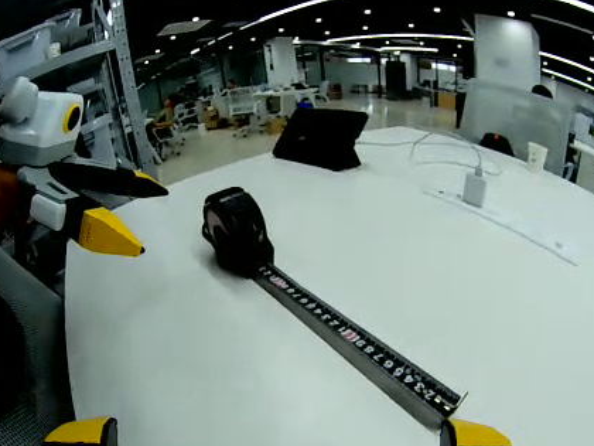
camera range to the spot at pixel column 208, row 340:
24.1 cm
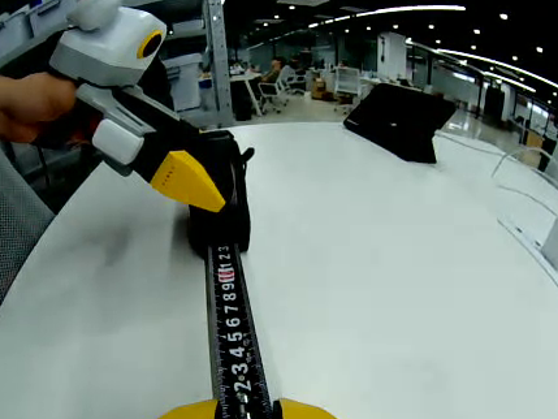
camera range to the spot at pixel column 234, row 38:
490.3 cm
